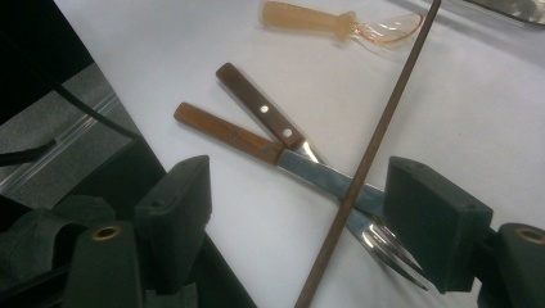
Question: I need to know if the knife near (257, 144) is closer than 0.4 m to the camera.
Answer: yes

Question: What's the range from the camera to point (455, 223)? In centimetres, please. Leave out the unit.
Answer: 6.7

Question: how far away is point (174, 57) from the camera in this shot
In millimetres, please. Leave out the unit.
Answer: 260

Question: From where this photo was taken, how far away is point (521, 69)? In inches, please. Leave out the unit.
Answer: 6.8

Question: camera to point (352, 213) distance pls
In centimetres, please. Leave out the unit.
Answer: 15.9

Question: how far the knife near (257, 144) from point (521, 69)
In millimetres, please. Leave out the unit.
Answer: 171

